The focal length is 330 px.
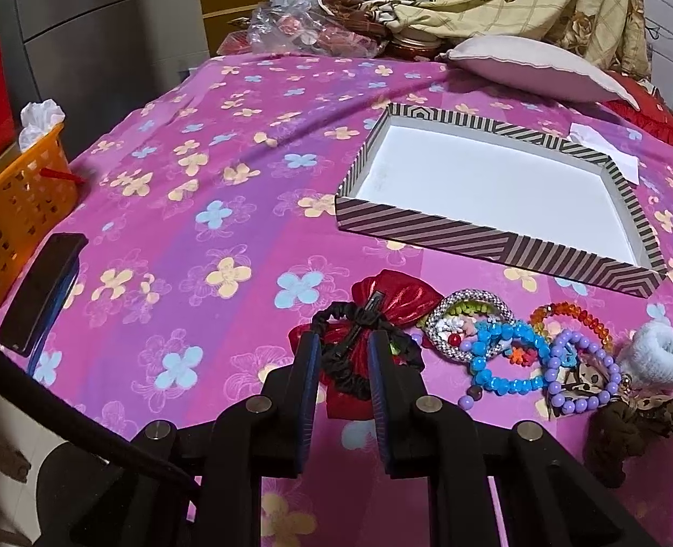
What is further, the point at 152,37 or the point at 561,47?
the point at 152,37

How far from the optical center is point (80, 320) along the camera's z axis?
241 millimetres

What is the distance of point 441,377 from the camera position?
0.205 m

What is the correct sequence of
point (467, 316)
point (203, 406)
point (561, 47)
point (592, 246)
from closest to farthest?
point (203, 406) → point (467, 316) → point (592, 246) → point (561, 47)

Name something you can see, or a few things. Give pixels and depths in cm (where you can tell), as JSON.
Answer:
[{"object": "orange bead bracelet", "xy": [579, 315]}, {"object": "black phone", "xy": [42, 293]}, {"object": "blue bead bracelet", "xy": [507, 363]}, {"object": "white fluffy scrunchie", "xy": [652, 358]}, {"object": "black scrunchie", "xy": [378, 320], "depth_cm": 20.8}, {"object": "pillow", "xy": [534, 67], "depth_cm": 43.2}]

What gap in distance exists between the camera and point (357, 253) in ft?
0.914

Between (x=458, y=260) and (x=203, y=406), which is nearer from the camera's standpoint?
(x=203, y=406)

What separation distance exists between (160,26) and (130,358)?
1.691m

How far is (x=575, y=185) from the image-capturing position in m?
0.332

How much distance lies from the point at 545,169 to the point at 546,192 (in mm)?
57

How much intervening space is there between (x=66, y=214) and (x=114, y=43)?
1.049 meters

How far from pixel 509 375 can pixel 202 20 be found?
1653 mm

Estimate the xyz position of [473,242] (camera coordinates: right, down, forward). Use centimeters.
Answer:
(11.2, -2.5, 25.2)

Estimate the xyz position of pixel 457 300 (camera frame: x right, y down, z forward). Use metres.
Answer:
(0.083, 0.019, 0.216)

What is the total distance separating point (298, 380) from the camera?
91mm

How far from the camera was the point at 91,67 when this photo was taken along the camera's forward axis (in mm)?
775

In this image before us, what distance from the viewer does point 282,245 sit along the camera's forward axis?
289 mm

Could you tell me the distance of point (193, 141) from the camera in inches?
17.35
